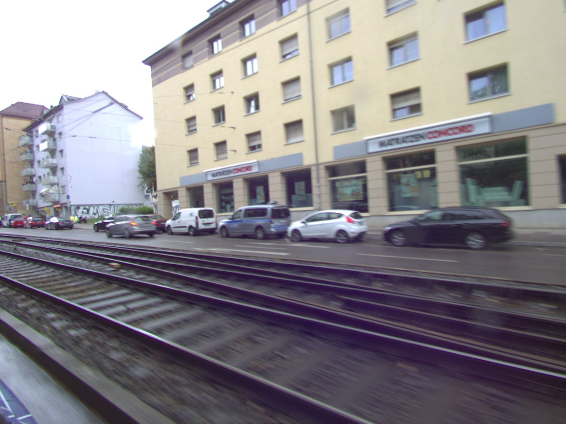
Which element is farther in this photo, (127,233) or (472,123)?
(127,233)

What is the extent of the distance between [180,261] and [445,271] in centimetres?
702

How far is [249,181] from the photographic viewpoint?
1070 inches

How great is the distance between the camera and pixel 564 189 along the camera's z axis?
1489cm

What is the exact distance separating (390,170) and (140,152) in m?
52.1

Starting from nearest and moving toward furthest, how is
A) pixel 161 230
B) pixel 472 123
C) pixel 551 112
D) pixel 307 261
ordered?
pixel 307 261 → pixel 551 112 → pixel 472 123 → pixel 161 230

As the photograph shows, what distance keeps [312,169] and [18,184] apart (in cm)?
6743

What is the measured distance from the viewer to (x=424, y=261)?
936 centimetres

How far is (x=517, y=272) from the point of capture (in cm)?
749

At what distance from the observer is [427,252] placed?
36.6 feet

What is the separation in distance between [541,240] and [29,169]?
240ft

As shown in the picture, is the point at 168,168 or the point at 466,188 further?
the point at 168,168

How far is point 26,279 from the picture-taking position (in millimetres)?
8270

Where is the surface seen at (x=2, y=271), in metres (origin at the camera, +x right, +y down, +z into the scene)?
(-7.57, 1.57, 9.38)

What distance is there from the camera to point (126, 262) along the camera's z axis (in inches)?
387

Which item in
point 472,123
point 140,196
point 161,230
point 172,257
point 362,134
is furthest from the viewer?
point 140,196

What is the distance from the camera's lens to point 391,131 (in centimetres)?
1873

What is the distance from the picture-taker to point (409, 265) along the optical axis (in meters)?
8.85

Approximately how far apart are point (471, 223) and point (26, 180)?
7105 centimetres

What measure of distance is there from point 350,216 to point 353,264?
24.4ft

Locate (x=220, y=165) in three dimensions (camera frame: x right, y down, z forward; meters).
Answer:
(-5.04, -3.62, 28.26)

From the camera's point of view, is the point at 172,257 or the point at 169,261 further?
the point at 172,257

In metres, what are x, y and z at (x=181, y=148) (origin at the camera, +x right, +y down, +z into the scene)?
(-9.21, -5.56, 31.69)
